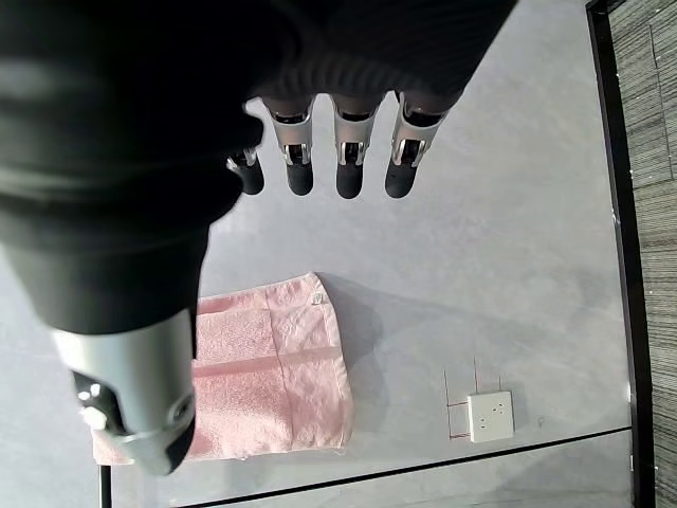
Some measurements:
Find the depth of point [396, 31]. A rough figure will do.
Its depth is about 7 cm.
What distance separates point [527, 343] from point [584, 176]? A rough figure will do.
They're about 35 cm apart.
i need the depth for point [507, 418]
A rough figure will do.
It's roughly 62 cm from the lens.
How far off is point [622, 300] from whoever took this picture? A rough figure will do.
About 67 cm.
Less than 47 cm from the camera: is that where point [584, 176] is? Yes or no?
no
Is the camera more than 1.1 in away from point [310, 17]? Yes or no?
yes
